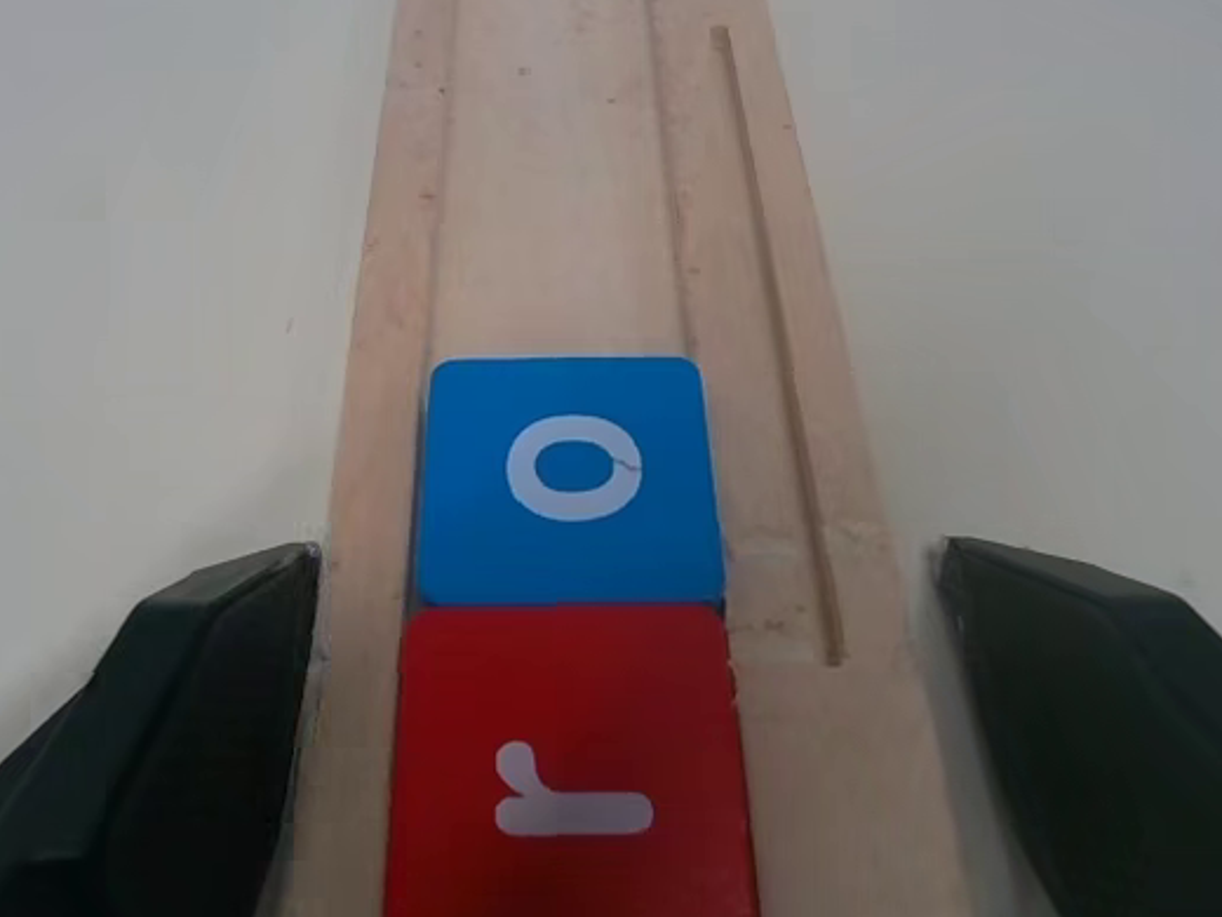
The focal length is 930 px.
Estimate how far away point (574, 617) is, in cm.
8.8
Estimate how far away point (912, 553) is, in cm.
10.9
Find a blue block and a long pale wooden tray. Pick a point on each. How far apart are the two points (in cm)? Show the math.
Blue block: at (565, 471), depth: about 9.8 cm
Long pale wooden tray: at (591, 184), depth: about 13.7 cm
Offset in the image plane: about 4.3 cm
Depth offset = 13.7 - 9.8 = 3.9 cm
Distance = sqrt(offset in the image plane^2 + depth offset^2) = sqrt(4.3^2 + 3.9^2) = 5.8 cm
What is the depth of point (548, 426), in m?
0.101
